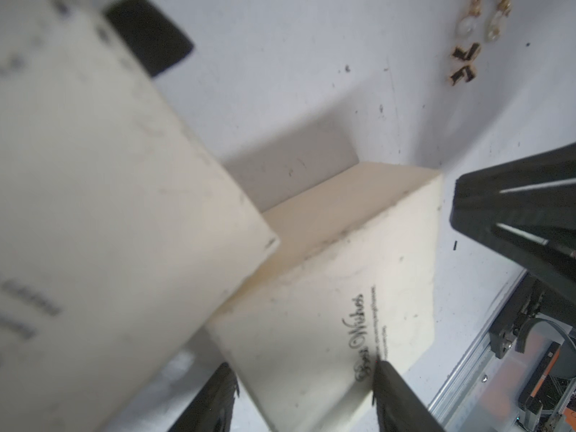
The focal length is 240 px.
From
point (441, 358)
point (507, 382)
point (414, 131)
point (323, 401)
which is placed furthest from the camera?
point (507, 382)

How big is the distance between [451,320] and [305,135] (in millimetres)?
208

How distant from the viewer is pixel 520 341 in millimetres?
280

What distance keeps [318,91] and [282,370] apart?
0.084 meters

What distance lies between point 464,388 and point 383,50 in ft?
1.079

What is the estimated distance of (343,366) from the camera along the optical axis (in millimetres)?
80

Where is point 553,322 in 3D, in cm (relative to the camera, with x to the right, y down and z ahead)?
(28.9, 10.8, 26.7)

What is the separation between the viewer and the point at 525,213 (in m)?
0.096

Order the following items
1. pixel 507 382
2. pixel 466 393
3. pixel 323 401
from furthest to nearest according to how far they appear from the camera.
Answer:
pixel 507 382 > pixel 466 393 > pixel 323 401

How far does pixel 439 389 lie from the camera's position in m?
0.236

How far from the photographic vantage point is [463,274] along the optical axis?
0.192m

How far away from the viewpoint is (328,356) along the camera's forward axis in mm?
76

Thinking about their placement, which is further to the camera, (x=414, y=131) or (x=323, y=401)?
(x=414, y=131)

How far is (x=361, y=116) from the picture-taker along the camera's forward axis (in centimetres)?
9.9

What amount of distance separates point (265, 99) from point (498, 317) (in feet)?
1.091

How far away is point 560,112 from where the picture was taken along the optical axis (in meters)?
0.213

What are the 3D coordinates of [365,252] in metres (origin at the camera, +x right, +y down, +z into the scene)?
(0.022, 0.010, 0.071)

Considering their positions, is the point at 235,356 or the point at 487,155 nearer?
the point at 235,356

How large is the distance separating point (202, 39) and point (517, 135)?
226mm

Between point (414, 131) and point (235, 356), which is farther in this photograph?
point (414, 131)

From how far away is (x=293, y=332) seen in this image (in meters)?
0.067

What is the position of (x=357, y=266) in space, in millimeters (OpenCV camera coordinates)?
(20, 14, 72)

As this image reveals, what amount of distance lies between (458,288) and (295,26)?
0.683 feet
